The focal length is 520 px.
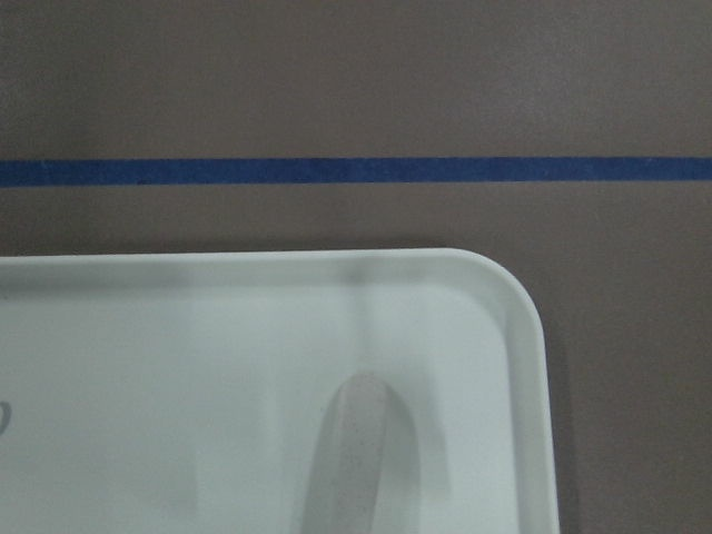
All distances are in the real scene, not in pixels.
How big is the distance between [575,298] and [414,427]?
7.8 cm

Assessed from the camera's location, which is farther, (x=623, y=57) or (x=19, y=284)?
(x=623, y=57)

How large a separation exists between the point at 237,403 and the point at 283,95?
117 mm

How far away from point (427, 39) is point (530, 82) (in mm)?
45

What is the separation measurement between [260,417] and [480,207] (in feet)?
0.370

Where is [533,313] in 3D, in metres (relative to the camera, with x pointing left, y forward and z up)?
(-0.062, 0.180, -0.015)

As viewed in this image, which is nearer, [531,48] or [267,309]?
[267,309]

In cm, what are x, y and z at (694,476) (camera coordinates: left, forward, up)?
(-12.5, 19.0, -7.7)

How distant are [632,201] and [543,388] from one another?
85 mm

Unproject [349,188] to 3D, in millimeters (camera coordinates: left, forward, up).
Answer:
(3, 198, 31)

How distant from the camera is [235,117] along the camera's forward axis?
0.199 meters

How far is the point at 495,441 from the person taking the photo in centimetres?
18.5

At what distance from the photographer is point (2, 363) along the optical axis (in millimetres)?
178

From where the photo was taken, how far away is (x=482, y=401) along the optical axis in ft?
0.614

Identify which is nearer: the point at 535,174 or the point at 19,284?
the point at 19,284

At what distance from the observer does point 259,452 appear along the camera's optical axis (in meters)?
0.179

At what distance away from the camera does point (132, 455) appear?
0.176 m

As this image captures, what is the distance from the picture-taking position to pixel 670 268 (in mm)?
201

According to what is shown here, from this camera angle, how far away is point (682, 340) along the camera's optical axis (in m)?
0.197

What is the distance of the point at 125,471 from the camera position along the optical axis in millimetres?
176

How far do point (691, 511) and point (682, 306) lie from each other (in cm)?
7.5
